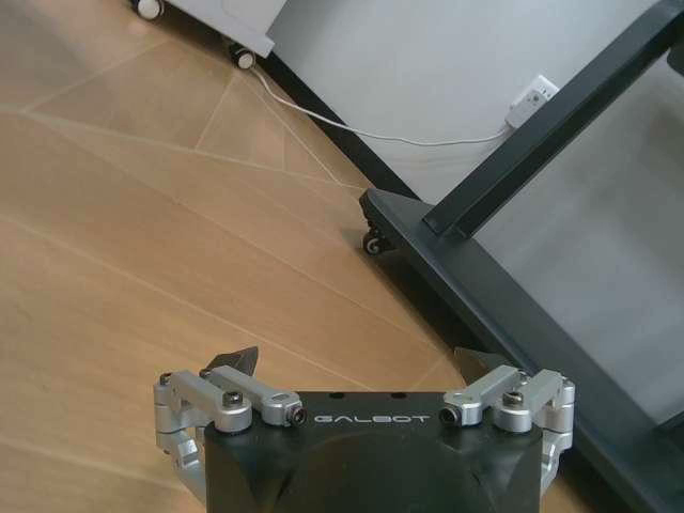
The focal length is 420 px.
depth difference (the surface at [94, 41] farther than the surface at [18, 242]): 0.32 meters.
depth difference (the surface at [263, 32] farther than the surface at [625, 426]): 0.39 meters.
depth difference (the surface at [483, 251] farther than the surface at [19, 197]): 0.62 meters.
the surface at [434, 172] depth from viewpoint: 1.04 meters.
